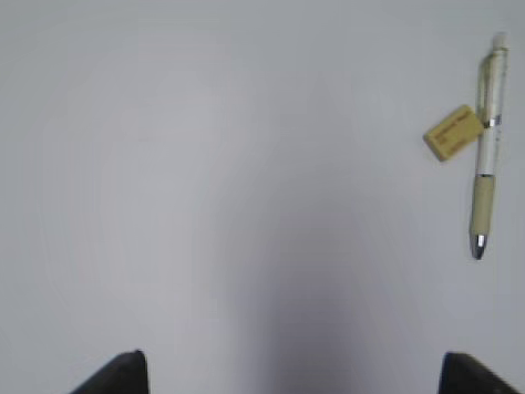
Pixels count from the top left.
the eraser near column 461, row 127 distance from lens: 340 millimeters
the eraser near column 461, row 127 measured length: 34 millimeters
required jaw opening for the eraser near column 461, row 127: 20 millimeters
